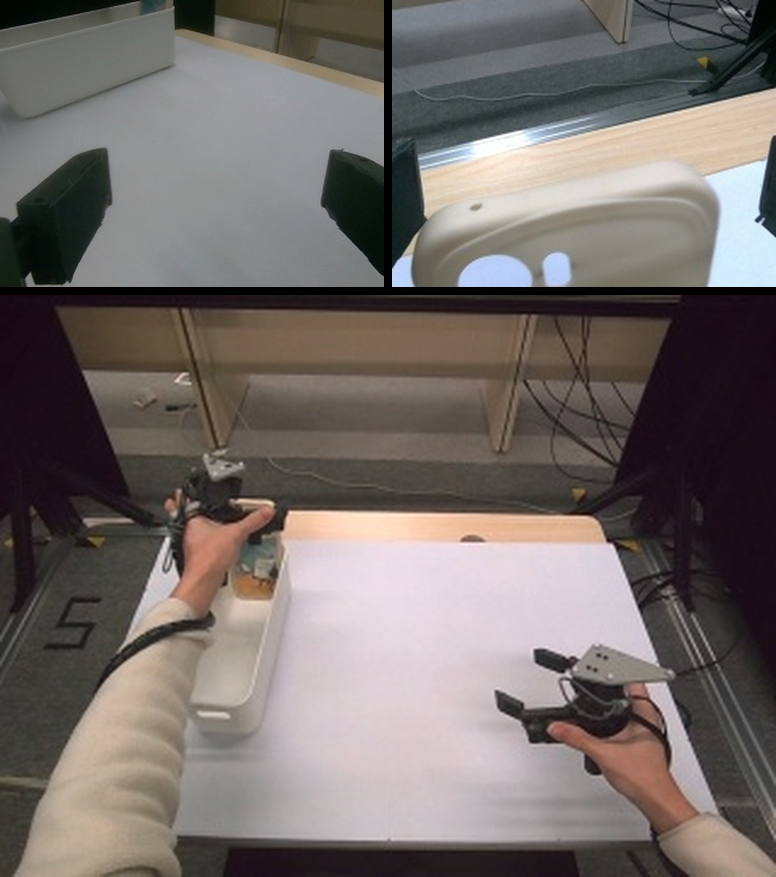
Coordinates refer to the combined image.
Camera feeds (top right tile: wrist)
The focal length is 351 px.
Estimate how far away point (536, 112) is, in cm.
139.9
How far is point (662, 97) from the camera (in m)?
1.417
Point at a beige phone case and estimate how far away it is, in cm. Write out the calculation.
Pixel: (576, 250)
Endpoints: (417, 238), (715, 238)
Size in the image = 715 - 417 = 298 px
True size ≈ 7.7 cm
Distance = focal length · true size / size in the image = 351 · 7.7 / 298 = 9.1 cm
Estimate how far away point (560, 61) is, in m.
1.639
